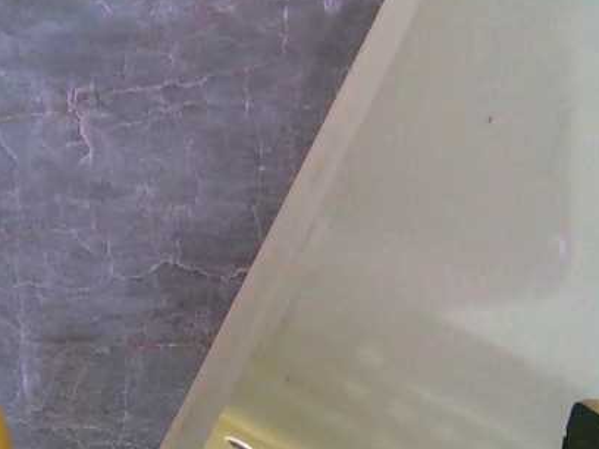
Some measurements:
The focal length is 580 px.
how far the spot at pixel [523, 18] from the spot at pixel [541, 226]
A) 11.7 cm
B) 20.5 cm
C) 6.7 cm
C
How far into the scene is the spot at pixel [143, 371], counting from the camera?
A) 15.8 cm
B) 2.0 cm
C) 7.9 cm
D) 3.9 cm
A
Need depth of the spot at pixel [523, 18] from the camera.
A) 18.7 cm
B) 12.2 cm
A
